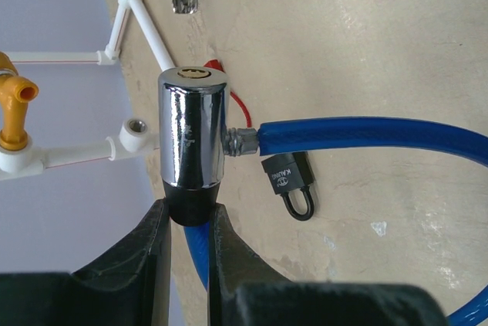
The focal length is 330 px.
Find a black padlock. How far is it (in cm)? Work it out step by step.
Location: (287, 167)
Edge pixels: (275, 193), (314, 178)
Size in the image = √((314 − 275)² + (193 − 178)²) = 42 px
True size ≈ 5.2 cm
Distance from the camera = focal length × true size ÷ size in the image = 330 × 5.2 ÷ 42 = 40.9 cm
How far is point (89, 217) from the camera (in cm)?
72.5
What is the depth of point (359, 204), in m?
0.36
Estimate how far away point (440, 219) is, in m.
0.30
